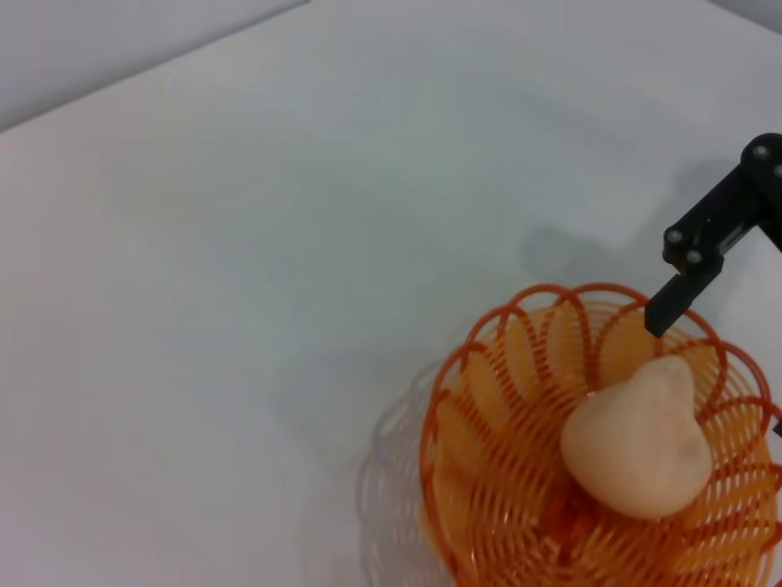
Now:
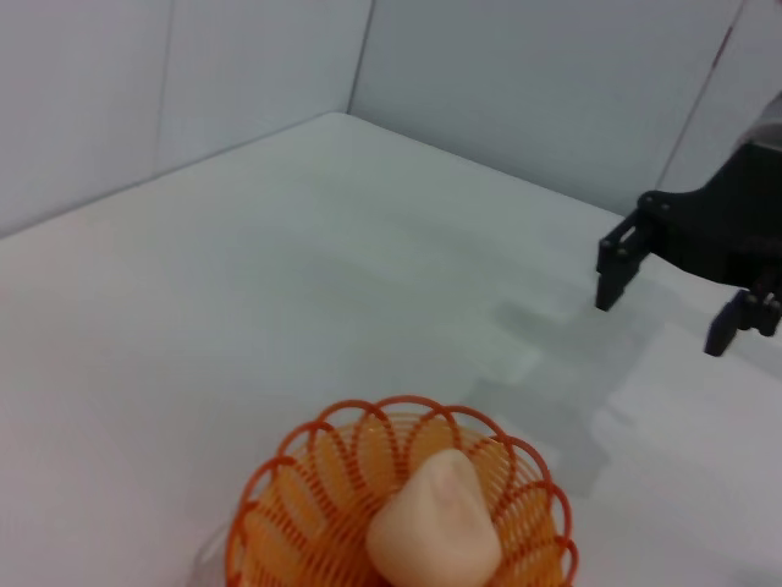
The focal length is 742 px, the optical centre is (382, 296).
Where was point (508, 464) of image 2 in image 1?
[718, 371]
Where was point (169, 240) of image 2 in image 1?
[336, 72]
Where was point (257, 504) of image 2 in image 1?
[448, 393]
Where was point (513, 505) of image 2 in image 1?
[718, 418]
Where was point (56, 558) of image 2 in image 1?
[239, 415]
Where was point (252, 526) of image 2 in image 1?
[443, 416]
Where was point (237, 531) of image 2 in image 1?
[430, 423]
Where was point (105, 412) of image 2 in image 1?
[280, 264]
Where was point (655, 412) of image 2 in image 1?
out of view
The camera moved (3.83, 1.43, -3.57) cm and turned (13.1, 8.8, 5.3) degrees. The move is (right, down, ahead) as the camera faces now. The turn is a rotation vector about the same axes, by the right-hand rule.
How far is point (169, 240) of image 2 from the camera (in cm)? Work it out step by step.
Same point in image 1: (336, 72)
Lens distortion: small
With the camera's turn undone = (336, 72) rotated by (-13.1, -8.8, -5.3) degrees = (211, 255)
Shift in x = 211 - 169 = 42 px
Pixels from centre = 211 - 382 = -171 px
Depth = (focal length * move right - pixels from centre * move ahead) / shift = (742 * 3.83 - (-171) * (-3.57)) / 42 = (2841.86 - 610.47) / 42 = 2231.39 / 42 = 53.1 cm
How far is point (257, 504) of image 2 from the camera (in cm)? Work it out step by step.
Same point in image 1: (448, 393)
Lens distortion: small
With the camera's turn undone = (448, 393) rotated by (-13.1, -8.8, -5.3) degrees = (351, 572)
Shift in x = 351 - 257 = 94 px
Pixels from centre = 351 - 382 = -31 px
Depth = (focal length * move right - pixels from centre * move ahead) / shift = (742 * 3.83 - (-31) * (-3.57)) / 94 = (2841.86 - 110.67) / 94 = 2731.19 / 94 = 29.1 cm
